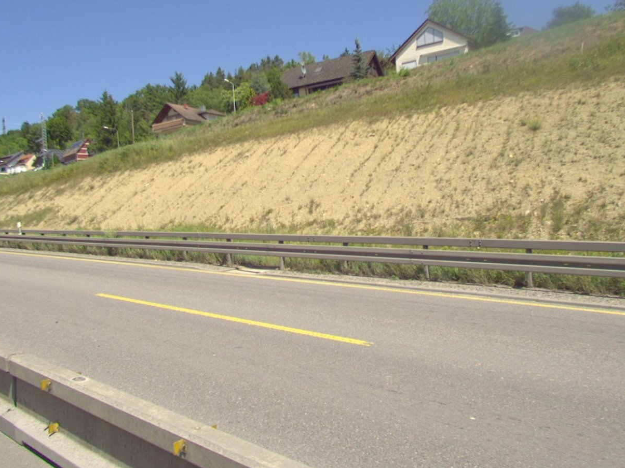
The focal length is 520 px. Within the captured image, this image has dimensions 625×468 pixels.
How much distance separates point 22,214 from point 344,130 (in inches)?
1000

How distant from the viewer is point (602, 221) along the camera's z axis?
41.2ft

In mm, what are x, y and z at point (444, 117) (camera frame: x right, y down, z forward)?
(5341, -4603, 21096)

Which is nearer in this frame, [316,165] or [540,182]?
[540,182]

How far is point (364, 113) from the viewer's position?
25.2 meters

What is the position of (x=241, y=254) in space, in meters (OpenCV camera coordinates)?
(-1.86, 0.52, 13.50)

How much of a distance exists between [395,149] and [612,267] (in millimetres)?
12877

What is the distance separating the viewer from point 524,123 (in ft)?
58.9

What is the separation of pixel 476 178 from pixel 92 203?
79.5 feet

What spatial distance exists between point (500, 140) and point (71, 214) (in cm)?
2553

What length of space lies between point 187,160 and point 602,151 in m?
22.7

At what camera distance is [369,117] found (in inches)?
963

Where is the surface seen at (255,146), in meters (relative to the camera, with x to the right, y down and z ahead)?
(-3.10, -4.62, 27.82)

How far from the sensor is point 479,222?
14367 mm

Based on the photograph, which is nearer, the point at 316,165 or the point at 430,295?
the point at 430,295

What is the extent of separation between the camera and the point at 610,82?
18127mm

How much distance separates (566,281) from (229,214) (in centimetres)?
1497

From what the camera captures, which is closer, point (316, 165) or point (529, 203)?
point (529, 203)

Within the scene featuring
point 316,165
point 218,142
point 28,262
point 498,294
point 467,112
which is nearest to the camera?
point 498,294

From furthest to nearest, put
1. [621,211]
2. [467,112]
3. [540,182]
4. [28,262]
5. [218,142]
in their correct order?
[218,142] > [467,112] > [28,262] > [540,182] > [621,211]

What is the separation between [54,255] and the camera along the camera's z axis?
20333 mm

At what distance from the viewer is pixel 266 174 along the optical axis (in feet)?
78.0

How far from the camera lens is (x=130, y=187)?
31.2 m
